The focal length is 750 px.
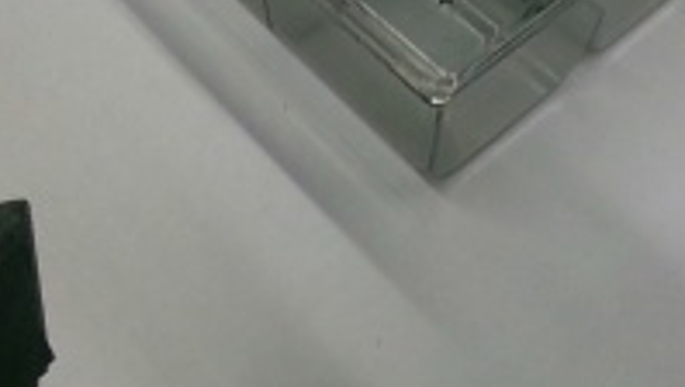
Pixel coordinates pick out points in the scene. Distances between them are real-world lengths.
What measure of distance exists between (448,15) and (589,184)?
6.5cm

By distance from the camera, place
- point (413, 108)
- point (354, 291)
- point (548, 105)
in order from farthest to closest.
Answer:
point (548, 105)
point (354, 291)
point (413, 108)

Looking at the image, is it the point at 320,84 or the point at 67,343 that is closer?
the point at 67,343

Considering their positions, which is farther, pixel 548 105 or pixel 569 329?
pixel 548 105

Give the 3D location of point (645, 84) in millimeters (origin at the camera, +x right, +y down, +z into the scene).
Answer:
(84, -30, 209)

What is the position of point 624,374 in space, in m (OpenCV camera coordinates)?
(0.065, 0.042, 0.174)

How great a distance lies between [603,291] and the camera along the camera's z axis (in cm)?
18.3

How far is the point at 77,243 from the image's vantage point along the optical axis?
19.2 cm

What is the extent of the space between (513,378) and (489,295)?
0.067 feet

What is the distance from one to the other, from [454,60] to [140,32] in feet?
0.304

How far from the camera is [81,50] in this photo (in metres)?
0.219

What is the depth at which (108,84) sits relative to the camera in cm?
21.3

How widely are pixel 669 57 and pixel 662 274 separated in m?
0.067

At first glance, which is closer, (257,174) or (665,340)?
(665,340)

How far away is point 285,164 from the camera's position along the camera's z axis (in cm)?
20.1

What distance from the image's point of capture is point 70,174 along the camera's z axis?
201mm

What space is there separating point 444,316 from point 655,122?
0.081m

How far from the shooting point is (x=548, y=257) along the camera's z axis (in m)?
0.187

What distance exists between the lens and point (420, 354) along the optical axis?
17.8 cm

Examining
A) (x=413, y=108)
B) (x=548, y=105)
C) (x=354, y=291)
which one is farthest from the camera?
(x=548, y=105)

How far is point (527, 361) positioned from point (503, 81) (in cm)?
6.5

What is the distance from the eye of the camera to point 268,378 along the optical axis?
176 millimetres

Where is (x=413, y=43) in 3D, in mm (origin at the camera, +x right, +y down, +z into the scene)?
(20, -43, 216)
